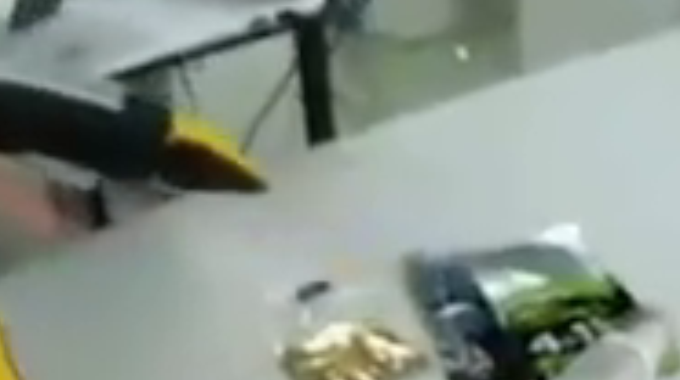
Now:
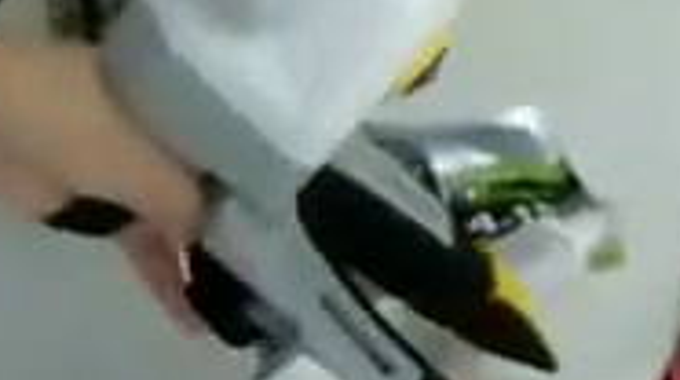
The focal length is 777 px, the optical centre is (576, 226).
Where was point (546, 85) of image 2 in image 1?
[570, 200]
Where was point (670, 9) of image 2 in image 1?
[672, 105]
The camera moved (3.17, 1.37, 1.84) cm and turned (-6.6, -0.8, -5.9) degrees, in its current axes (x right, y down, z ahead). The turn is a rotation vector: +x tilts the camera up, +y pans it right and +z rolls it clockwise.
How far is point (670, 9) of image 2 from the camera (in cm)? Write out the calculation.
Match in image 1: (672, 105)
Lens distortion: too large to triangulate
Depth ≈ 72.9 cm
